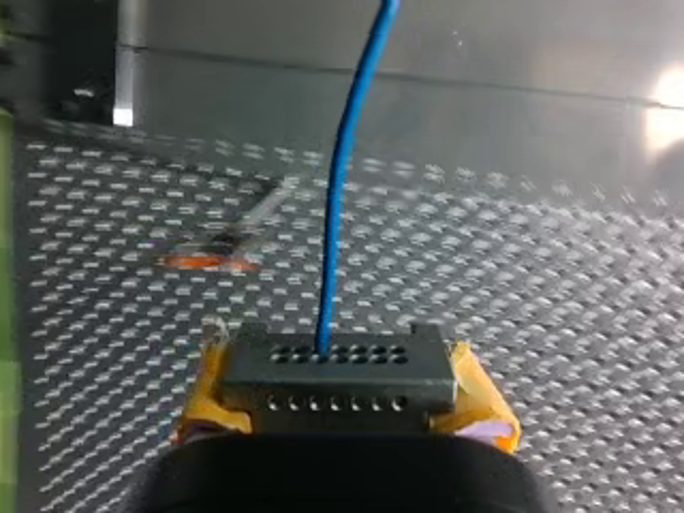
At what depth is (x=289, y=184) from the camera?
16.93 inches

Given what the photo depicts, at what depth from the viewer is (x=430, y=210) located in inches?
16.71

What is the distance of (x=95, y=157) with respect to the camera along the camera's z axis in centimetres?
44.0

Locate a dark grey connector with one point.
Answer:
(338,360)

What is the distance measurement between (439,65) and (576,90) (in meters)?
0.08

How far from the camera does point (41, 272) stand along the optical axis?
1.539 feet

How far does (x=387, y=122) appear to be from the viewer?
0.41 m

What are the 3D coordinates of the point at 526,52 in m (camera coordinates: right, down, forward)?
(0.110, -0.122, 0.391)

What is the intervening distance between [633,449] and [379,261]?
0.23m

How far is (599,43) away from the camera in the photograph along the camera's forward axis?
0.39m

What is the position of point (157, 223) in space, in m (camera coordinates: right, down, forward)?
(-0.129, -0.023, 0.448)

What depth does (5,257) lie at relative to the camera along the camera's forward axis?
1.539 ft

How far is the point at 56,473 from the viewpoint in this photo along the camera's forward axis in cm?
52.0

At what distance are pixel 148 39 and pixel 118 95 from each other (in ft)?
0.14

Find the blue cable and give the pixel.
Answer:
[336,201]

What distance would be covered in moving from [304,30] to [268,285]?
17.0 cm

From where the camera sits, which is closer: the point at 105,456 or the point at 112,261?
the point at 112,261

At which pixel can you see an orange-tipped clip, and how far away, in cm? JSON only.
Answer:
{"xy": [206, 259], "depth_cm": 27.8}

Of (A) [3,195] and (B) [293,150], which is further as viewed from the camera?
(A) [3,195]

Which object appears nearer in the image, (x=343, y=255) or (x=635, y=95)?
(x=635, y=95)
